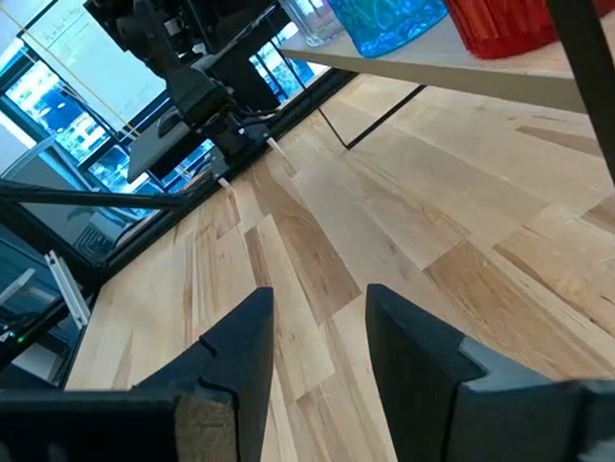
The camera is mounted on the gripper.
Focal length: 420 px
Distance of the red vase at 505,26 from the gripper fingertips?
10.5 centimetres

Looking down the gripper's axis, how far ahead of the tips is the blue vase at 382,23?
13.0 centimetres

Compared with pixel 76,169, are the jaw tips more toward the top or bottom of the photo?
bottom

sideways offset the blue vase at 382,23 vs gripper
3.9 centimetres right

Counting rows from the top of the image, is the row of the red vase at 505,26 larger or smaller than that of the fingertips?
smaller

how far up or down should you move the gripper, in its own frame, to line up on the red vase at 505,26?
7.1 centimetres up

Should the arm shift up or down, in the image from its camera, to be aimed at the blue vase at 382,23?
up

